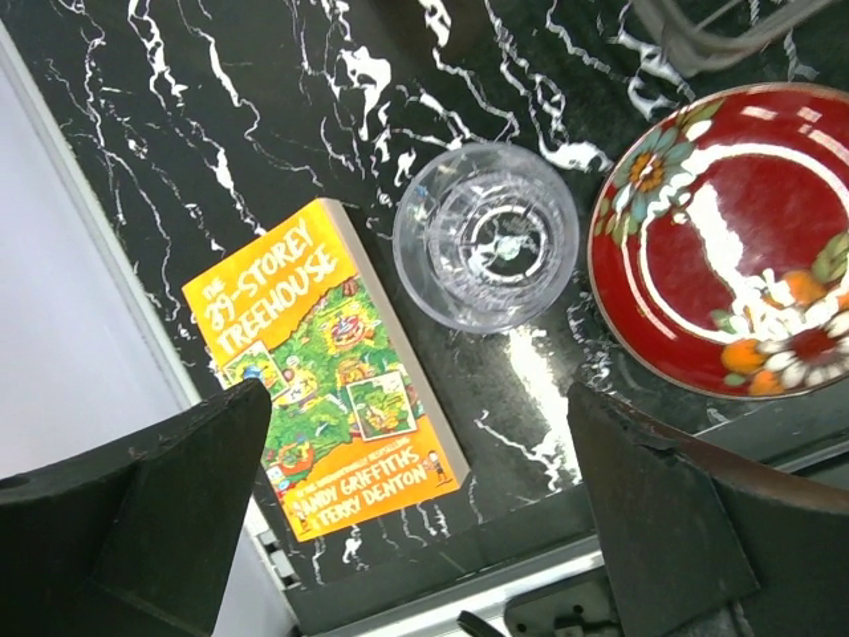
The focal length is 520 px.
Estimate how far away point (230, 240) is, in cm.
37.2
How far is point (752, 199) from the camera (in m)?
0.267
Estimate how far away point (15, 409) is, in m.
0.340
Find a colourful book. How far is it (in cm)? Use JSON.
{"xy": [293, 312], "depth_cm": 33.6}
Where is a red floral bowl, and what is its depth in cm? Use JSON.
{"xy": [720, 231], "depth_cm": 27.3}
